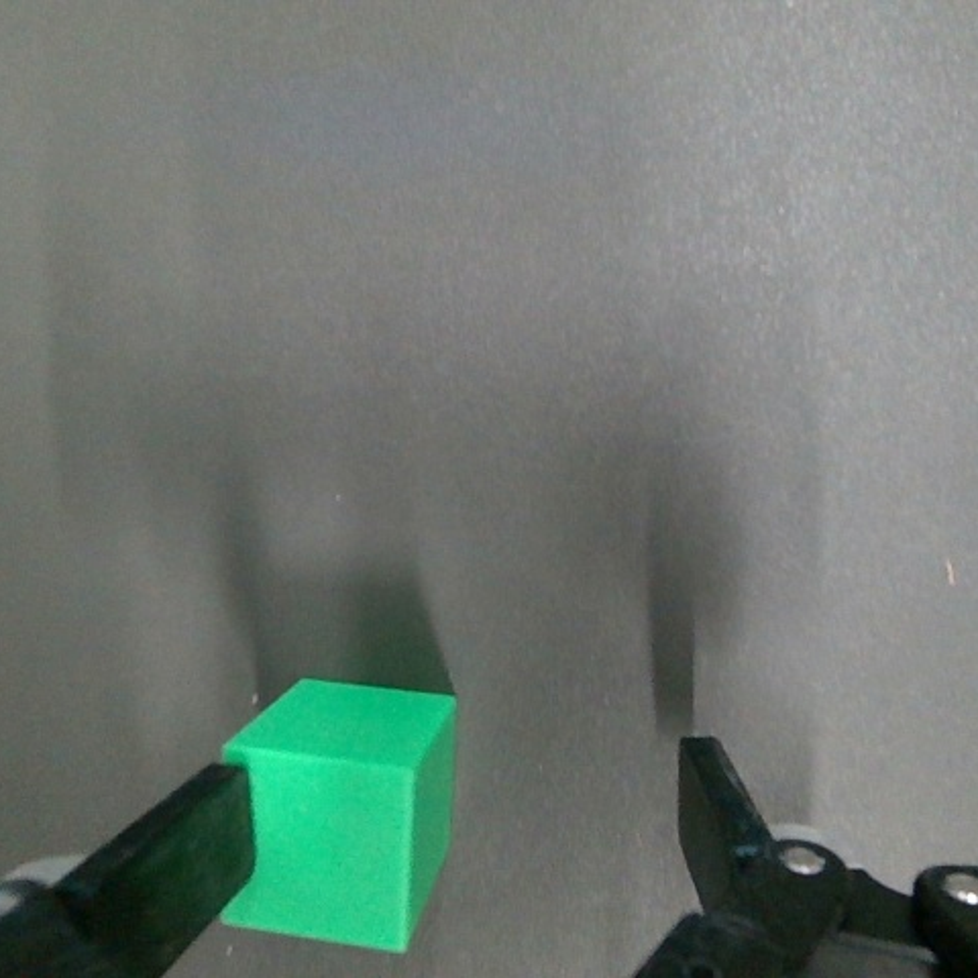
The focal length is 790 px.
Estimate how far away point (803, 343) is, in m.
0.151
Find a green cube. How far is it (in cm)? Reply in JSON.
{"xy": [347, 811], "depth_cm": 13.8}
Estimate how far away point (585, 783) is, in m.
0.166
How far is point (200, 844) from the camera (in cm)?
12.8
